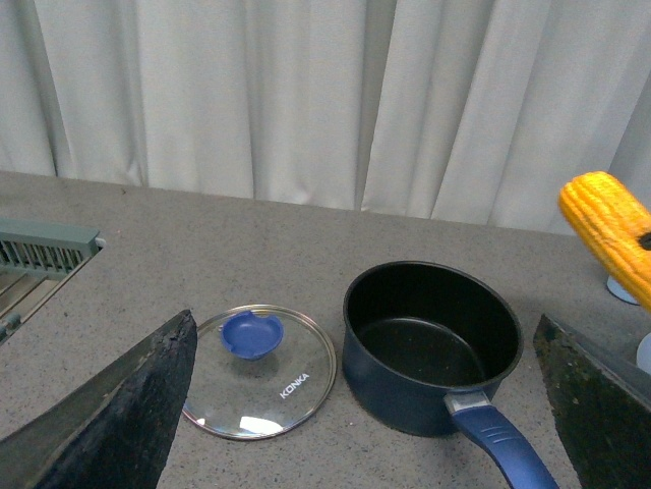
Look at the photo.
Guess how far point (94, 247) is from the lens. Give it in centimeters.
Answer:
61.5 centimeters.
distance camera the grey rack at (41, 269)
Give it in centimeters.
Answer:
64.5 centimeters.
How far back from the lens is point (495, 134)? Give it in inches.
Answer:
24.0 inches.
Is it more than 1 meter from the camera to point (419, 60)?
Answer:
No.
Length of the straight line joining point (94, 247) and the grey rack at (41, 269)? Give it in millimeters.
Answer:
113 millimeters.
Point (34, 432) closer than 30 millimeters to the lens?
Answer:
No.
